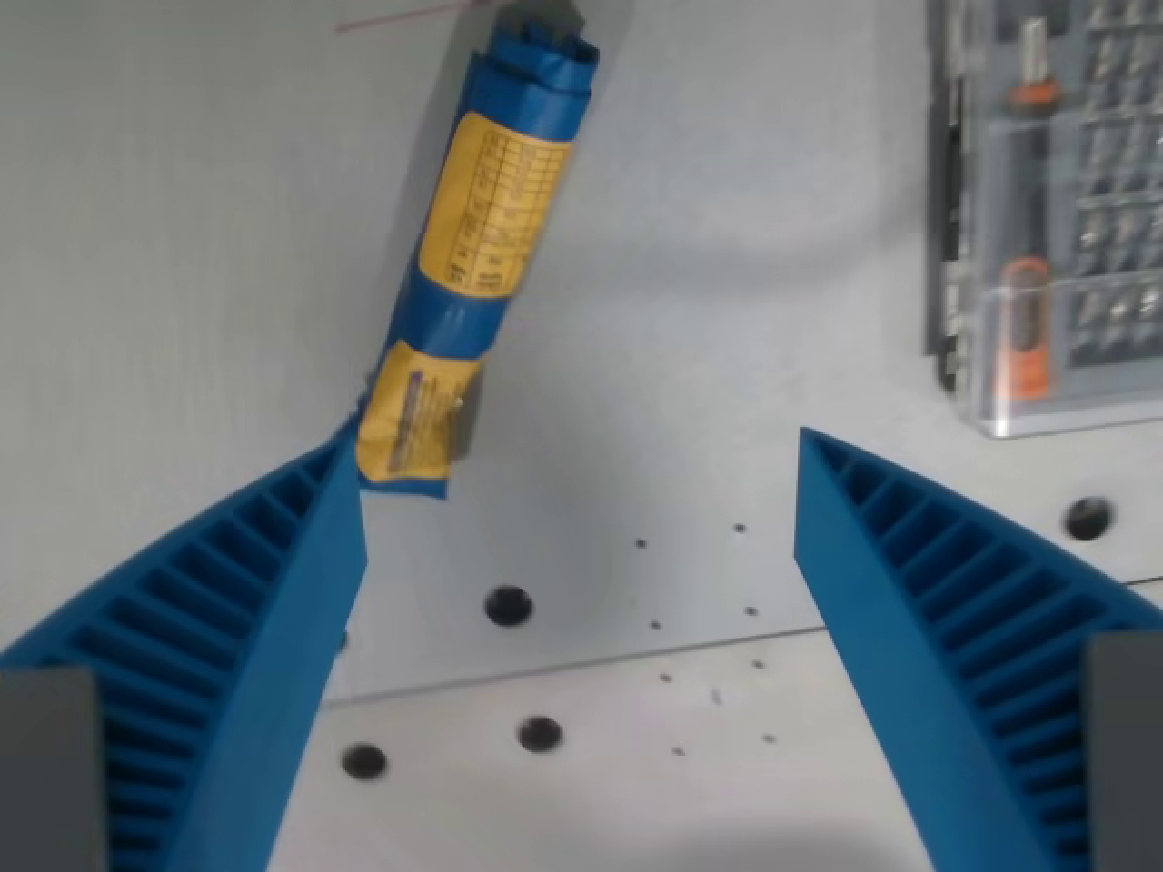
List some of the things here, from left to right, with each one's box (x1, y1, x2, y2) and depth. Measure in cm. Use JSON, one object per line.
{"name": "blue rolled plastic bag", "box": [356, 22, 598, 498], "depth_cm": 29.5}
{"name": "orange black screwdriver", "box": [996, 18, 1061, 407], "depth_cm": 35.0}
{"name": "metal screwdriver bit", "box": [1076, 291, 1105, 327], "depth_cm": 34.5}
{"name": "metal screwdriver bit", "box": [1078, 211, 1108, 253], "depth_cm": 33.5}
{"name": "metal screwdriver bit", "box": [1085, 124, 1121, 171], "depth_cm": 32.4}
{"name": "metal screwdriver bit", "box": [1090, 35, 1119, 82], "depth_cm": 31.4}
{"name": "metal screwdriver bit", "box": [1107, 294, 1132, 325], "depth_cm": 34.6}
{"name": "metal screwdriver bit", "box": [1112, 209, 1139, 247], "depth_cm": 33.5}

